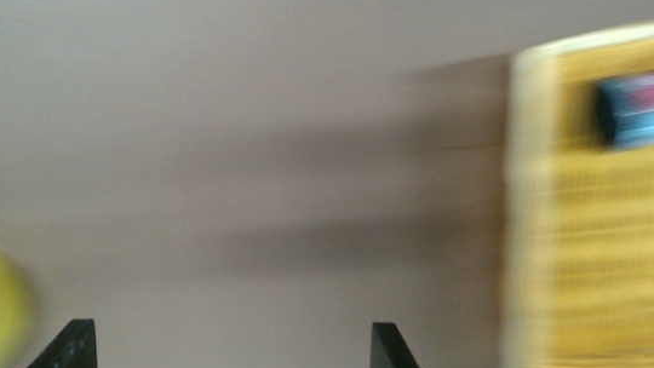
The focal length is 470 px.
How far ahead of the fingertips is the yellow basket at pixel column 579, row 236, measured along the gripper's pointing direction? [centimeters] -> 16.5
lateral delta fingertips to the yellow basket at pixel column 579, row 236
[centimeters] Positive means right. -> 23.4
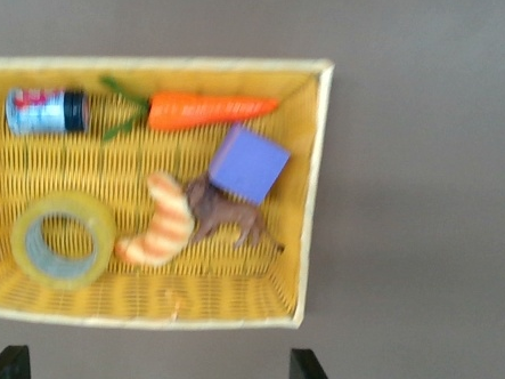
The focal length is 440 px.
How far ahead of the fingertips is the yellow basket at pixel column 217, row 284, measured along the gripper's pointing direction? [centimeters] -> 36.9
lateral delta fingertips to the purple block at pixel column 247, row 164
[centimeters] Use signs: + is right. -> 7.0
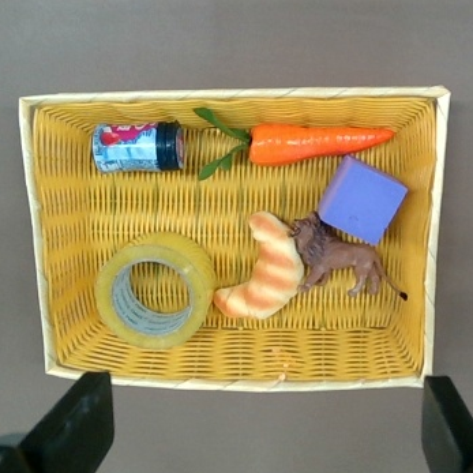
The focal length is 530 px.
How far ahead of the fingertips is the tape at pixel column 147, row 329, measured along the gripper's pointing direction? [centimeters] -> 38.3
lateral delta fingertips to the tape at pixel column 147, row 329
[centimeters] Count right as positive. -> -15.5
